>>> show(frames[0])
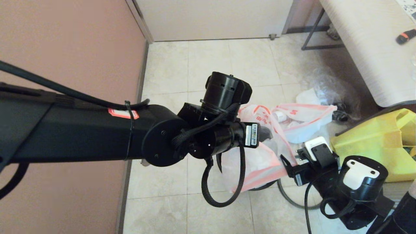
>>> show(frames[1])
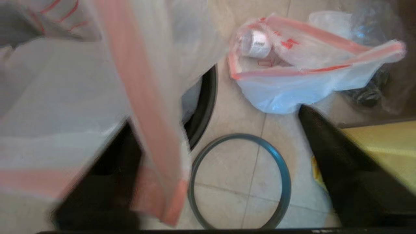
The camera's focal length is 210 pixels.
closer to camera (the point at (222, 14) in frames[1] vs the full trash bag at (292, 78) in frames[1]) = full trash bag at (292, 78) in frames[1]
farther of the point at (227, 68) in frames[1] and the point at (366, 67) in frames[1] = point at (227, 68) in frames[1]
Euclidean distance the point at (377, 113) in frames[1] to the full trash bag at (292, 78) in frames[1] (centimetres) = 35.5
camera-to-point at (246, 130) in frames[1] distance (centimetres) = 52.8
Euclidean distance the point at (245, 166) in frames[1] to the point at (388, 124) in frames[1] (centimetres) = 30.6
